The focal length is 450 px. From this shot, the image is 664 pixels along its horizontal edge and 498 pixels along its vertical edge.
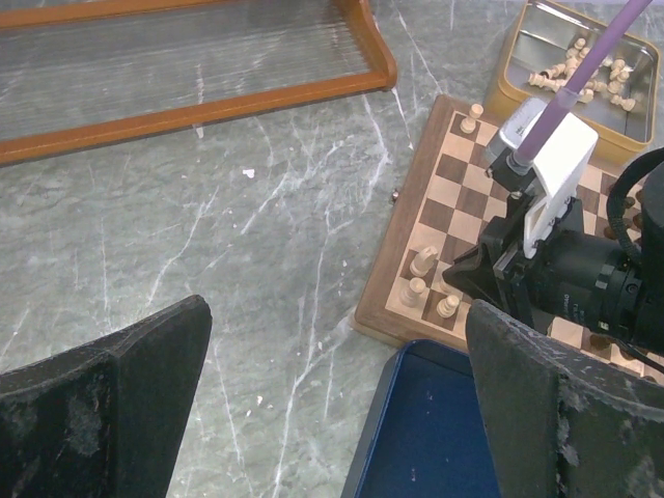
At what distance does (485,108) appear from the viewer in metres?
0.530

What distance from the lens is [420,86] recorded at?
0.542m

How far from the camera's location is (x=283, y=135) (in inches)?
19.16

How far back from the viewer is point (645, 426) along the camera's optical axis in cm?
5.5

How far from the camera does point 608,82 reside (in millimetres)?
577

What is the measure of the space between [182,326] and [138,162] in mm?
373

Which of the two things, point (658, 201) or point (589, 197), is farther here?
point (589, 197)

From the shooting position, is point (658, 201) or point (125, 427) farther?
point (658, 201)

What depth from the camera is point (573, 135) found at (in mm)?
231

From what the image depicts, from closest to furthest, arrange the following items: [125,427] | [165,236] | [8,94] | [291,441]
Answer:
[125,427], [291,441], [165,236], [8,94]

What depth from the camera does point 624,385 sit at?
76mm

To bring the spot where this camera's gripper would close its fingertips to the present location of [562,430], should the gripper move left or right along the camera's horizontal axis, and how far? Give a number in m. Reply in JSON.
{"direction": "right", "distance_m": 0.040}

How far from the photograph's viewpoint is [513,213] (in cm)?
28.9

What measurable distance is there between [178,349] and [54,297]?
326 mm

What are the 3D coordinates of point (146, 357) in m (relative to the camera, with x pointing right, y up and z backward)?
(-0.043, -0.025, -0.106)

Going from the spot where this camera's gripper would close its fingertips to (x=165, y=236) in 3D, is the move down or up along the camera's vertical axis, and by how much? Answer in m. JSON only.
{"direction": "up", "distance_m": 0.030}

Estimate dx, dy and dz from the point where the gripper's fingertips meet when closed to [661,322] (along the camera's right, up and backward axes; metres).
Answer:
(0.171, -0.020, -0.075)

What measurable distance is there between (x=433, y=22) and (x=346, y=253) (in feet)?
1.211

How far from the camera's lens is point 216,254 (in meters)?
0.421

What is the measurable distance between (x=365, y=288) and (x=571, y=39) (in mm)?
468

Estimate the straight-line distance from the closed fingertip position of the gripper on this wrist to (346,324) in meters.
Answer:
0.261

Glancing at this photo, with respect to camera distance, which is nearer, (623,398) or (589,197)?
(623,398)

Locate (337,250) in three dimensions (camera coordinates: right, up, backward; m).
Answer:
(0.006, -0.002, -0.436)

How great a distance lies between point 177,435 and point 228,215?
329 millimetres

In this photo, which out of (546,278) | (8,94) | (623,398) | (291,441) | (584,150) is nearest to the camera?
(623,398)

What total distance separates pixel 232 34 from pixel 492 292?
0.428 metres

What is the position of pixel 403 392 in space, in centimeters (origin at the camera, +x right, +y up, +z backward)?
(6.1, -12.4, -38.1)
